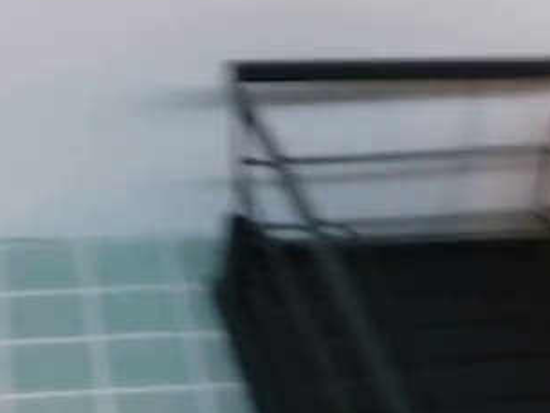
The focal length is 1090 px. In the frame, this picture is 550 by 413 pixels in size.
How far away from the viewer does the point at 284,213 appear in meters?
0.67

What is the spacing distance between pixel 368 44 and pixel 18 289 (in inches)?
9.51

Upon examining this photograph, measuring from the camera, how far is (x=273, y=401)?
541 mm

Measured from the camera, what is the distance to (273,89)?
620mm

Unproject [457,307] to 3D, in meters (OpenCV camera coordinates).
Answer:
(0.101, 0.056, 0.605)

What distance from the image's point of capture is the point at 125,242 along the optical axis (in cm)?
67.2

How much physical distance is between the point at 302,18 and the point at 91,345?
212 millimetres

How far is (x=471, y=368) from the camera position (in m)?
0.56

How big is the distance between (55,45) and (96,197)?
0.320 ft

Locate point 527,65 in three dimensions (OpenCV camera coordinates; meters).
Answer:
(0.143, -0.080, 0.632)

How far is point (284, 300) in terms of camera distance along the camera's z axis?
1.962ft

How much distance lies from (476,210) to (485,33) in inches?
4.45

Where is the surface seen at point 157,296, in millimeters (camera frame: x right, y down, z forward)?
(-68, 52, 632)

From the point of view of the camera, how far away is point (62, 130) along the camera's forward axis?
24.45 inches

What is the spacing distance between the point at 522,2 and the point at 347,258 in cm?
17.3

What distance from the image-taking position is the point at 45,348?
22.89 inches

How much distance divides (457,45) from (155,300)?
0.23 metres

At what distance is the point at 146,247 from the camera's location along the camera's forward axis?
2.207 feet
